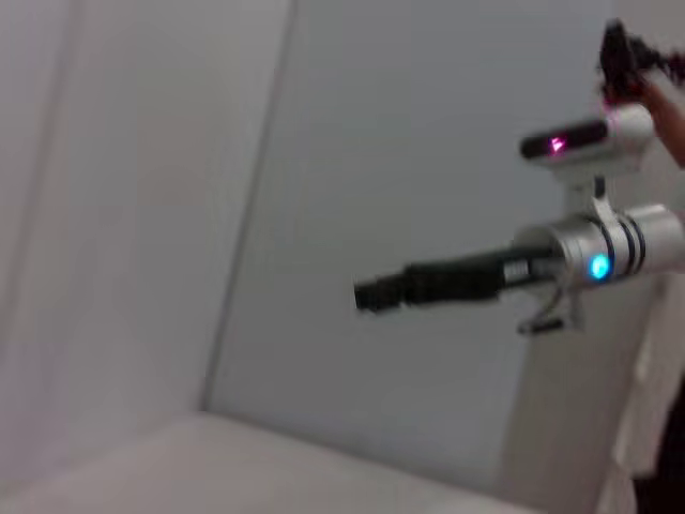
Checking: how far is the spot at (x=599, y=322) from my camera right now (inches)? 68.8 inches
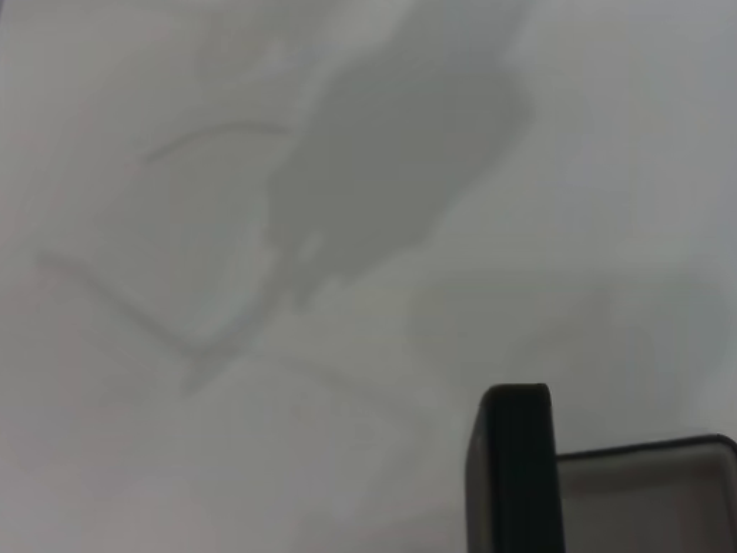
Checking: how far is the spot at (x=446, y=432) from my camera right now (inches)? 13.2 inches
